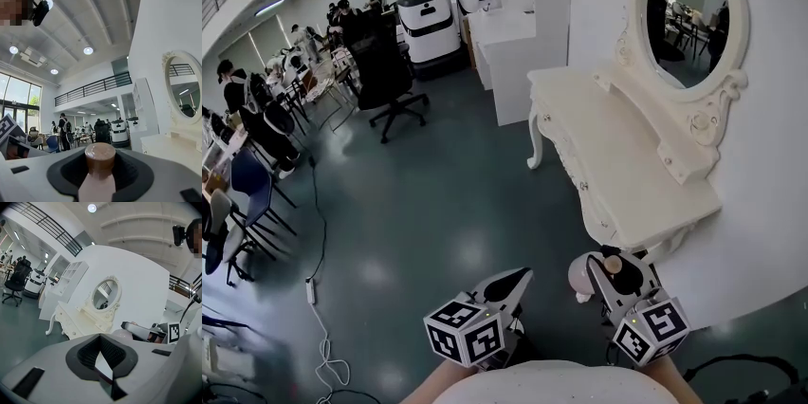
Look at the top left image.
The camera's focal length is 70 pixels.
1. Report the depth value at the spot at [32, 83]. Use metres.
Roughly 4.408 m from the viewpoint.
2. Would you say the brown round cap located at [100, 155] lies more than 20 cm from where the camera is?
no
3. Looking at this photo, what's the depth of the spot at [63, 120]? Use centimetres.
The depth is 260.4 cm.
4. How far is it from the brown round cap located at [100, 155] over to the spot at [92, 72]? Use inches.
Best guess: 214.6 in.
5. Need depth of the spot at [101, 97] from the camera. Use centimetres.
The depth is 426.1 cm.
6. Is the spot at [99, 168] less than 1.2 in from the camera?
no
